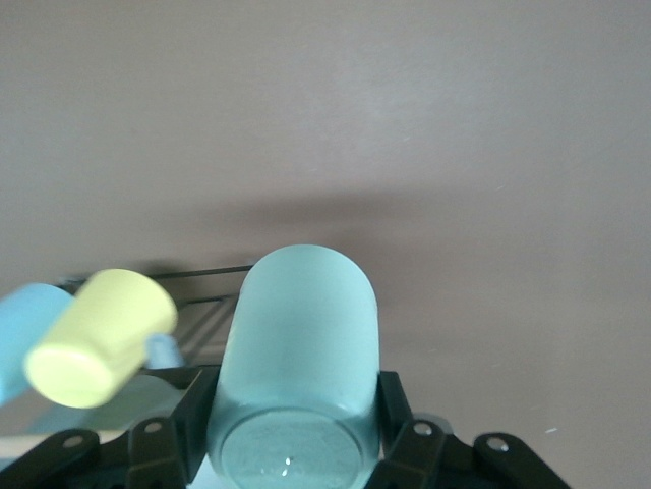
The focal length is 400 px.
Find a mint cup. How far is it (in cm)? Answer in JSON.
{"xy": [301, 357], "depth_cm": 12.6}
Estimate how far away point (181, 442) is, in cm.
11.6
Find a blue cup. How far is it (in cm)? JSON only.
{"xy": [26, 332], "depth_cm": 28.9}
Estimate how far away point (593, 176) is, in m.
0.36
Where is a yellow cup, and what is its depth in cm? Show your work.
Position in the image: (97, 338)
Opposite edges: (66, 309), (135, 371)
Size in the image = √((135 − 66)² + (371 − 309)²) = 93 px
Real size ≈ 6.5 cm
Depth = focal length × real size ÷ size in the image = 400 × 6.5 ÷ 93 = 28.0 cm
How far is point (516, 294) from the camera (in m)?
0.39
